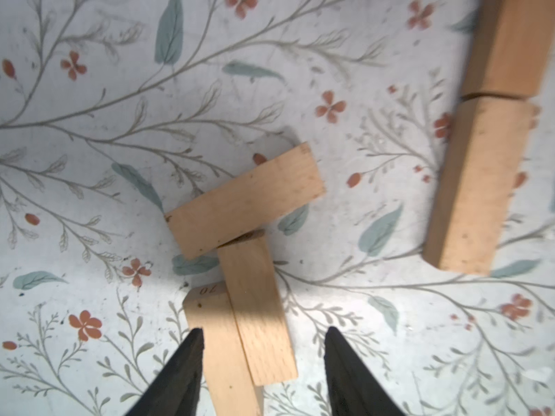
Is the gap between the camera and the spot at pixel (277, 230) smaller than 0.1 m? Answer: no
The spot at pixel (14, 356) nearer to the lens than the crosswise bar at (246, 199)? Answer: no
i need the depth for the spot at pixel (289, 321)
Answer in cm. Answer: roughly 13.3 cm
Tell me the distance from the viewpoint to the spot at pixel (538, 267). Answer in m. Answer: roughly 0.134 m
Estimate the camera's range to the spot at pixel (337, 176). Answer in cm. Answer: roughly 12.1 cm
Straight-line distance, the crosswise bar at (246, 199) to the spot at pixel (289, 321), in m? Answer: roughly 0.072 m
